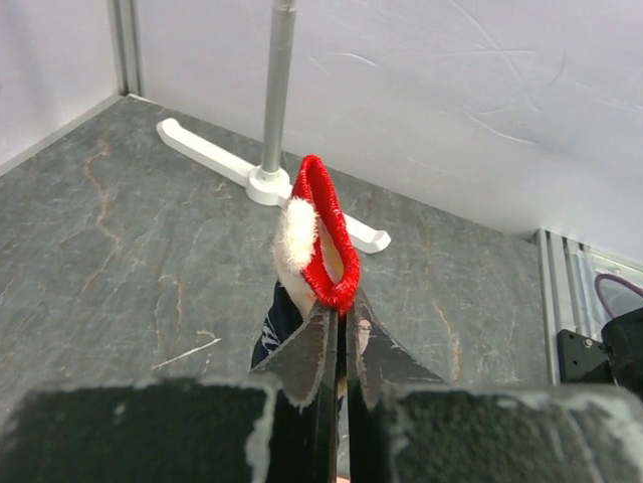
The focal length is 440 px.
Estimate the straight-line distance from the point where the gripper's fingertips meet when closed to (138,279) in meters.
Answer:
0.39

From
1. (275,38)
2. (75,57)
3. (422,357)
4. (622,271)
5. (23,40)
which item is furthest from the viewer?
(622,271)

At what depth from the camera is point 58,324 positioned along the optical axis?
0.43m

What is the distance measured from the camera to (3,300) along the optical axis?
0.44m

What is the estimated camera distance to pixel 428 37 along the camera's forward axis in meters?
0.57

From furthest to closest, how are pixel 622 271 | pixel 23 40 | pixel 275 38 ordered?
pixel 622 271 → pixel 23 40 → pixel 275 38

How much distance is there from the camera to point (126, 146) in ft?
2.06

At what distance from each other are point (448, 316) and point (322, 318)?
18.04 inches

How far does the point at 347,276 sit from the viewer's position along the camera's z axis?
128mm

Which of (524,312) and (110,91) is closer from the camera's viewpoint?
(524,312)

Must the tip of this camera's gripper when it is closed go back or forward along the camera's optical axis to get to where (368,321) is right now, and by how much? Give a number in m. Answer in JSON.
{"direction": "back", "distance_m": 0.041}

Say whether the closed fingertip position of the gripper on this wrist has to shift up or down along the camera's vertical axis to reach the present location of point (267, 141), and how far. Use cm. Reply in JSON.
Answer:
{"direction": "up", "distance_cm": 14.5}

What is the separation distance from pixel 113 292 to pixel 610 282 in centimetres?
69.0

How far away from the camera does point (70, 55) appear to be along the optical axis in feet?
2.04

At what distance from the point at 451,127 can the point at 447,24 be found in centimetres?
14.2

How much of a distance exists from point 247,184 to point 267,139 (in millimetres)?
86

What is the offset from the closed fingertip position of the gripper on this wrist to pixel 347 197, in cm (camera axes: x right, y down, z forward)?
(3.1, -8.5, 50.3)

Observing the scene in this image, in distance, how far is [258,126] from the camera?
28.26 inches

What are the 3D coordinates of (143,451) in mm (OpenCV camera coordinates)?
(-13, 15, 31)

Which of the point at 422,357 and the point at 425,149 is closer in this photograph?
the point at 422,357

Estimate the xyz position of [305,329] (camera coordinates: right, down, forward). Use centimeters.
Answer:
(-0.4, 2.1, 10.4)

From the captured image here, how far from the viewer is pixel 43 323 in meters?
0.43

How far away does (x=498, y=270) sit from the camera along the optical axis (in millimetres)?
613

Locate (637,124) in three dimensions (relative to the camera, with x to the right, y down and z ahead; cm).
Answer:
(42.4, -15.7, 55.2)

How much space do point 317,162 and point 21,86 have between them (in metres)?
0.58

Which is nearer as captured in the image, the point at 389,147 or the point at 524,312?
the point at 524,312

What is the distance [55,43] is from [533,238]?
75.6 centimetres
